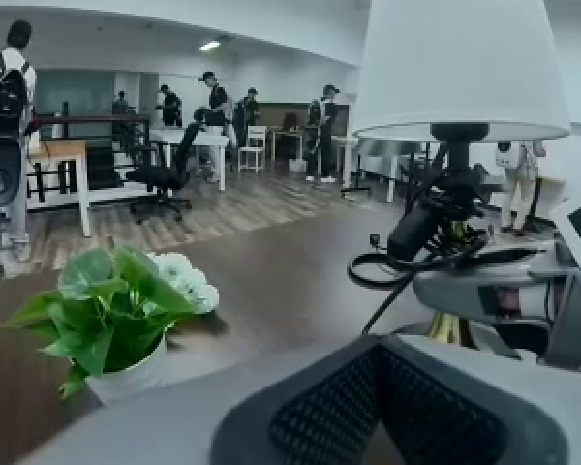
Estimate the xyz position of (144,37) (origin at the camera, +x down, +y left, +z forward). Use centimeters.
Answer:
(-288.3, 244.6, 397.2)

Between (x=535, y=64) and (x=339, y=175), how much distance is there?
467.3 centimetres

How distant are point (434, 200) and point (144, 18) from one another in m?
4.300

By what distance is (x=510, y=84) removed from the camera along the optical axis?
0.357 feet

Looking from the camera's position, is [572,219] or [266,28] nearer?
[572,219]

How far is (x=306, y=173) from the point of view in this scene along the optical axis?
195.88 inches

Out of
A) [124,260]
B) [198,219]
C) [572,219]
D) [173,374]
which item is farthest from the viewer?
[198,219]

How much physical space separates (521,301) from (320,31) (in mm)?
4919

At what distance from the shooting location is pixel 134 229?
2644mm

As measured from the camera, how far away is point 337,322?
19.09 inches

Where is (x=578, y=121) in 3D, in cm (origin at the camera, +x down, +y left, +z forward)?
(-122.0, -323.0, 214.8)

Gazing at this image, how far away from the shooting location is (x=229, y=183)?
4420mm

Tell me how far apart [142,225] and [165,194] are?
63.2 centimetres

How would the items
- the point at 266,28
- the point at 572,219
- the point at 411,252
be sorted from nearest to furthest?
the point at 572,219
the point at 411,252
the point at 266,28

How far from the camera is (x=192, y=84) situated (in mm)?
4517

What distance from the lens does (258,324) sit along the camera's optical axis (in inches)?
19.11

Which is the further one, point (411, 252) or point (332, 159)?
point (332, 159)

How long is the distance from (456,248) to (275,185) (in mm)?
4328

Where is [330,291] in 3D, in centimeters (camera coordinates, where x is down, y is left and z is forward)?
(11.7, -7.5, 57.3)

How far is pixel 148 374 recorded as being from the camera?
0.957 feet

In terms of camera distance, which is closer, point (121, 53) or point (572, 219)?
point (572, 219)

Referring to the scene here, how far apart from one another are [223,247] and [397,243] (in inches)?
24.79

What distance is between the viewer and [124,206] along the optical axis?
320.2 centimetres
